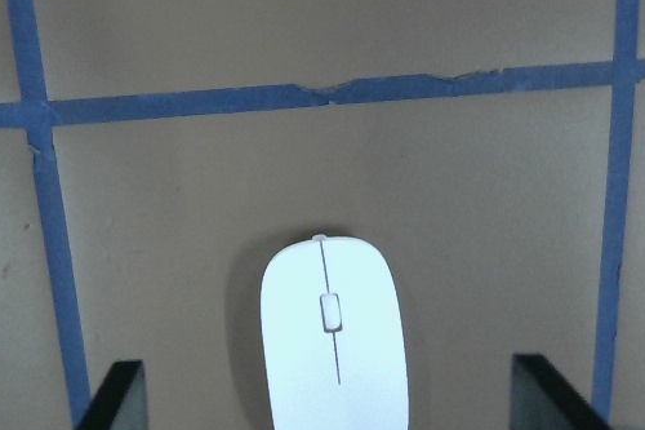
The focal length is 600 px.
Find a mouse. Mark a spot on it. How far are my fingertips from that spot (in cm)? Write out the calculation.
Where the fingertips would meet: pixel (324, 369), depth ≈ 16.0 cm
Mouse: pixel (330, 311), depth ≈ 23.9 cm
Forward = object depth - fingertip depth = 23.9 - 16.0 = 7.9 cm
Right of the fingertips ≈ 0.8 cm
Down from the fingertips ≈ 0.5 cm
Straight-line distance = √(forward² + right² + down²) = √(7.9² + 0.8² + 0.5²) = 8.0 cm
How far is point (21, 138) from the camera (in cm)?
23.8
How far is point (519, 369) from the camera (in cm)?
14.0
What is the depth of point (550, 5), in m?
0.241
